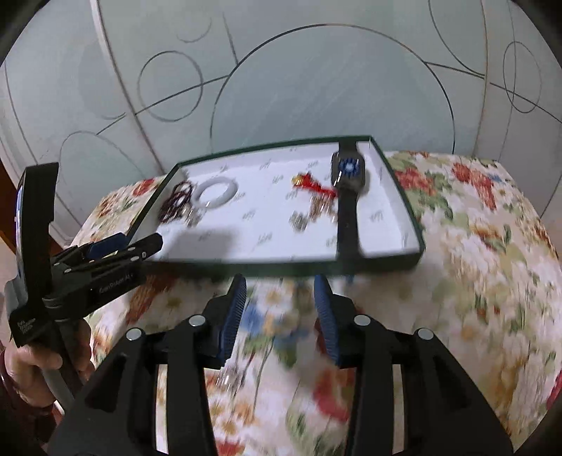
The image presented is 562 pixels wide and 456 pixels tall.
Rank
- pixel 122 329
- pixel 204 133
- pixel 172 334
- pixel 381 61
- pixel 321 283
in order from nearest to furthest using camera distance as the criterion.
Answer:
1. pixel 172 334
2. pixel 321 283
3. pixel 122 329
4. pixel 381 61
5. pixel 204 133

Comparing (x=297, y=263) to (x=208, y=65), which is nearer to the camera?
(x=297, y=263)

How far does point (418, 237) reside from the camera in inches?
6.19

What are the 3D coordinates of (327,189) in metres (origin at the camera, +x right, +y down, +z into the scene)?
(0.056, -0.044, 0.252)

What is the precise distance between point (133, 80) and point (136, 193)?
0.804 feet

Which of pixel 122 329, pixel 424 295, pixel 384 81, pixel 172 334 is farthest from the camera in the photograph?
pixel 384 81

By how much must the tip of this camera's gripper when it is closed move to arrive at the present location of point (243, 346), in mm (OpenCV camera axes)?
(-32, 62, 27)

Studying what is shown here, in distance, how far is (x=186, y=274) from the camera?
0.21 m

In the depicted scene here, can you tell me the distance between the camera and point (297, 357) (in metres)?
0.14

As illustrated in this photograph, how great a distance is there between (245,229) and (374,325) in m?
0.19

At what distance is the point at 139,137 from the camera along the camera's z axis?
381 millimetres

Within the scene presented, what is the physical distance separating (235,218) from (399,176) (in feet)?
0.75

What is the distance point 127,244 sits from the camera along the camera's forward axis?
0.702 feet

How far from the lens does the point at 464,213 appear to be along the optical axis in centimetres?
19.7

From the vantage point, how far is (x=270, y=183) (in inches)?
11.72

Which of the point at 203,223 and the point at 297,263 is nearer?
the point at 297,263

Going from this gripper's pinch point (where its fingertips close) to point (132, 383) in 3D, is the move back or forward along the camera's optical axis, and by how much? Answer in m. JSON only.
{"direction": "back", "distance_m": 0.089}

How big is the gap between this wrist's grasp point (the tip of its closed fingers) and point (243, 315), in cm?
7.1

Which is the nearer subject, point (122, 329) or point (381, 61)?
point (122, 329)

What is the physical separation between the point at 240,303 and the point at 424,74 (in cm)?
41.0

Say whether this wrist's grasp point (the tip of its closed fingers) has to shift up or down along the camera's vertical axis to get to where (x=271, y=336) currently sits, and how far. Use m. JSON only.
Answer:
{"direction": "down", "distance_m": 0.053}

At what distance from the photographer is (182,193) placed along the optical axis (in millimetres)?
313

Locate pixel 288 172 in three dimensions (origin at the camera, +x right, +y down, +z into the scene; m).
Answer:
(0.011, -0.078, 0.307)

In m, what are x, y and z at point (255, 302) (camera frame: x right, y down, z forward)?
(-0.022, 0.068, 0.183)

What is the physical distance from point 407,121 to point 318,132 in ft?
0.55

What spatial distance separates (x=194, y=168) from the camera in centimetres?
34.9

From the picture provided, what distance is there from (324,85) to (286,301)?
31.5 centimetres
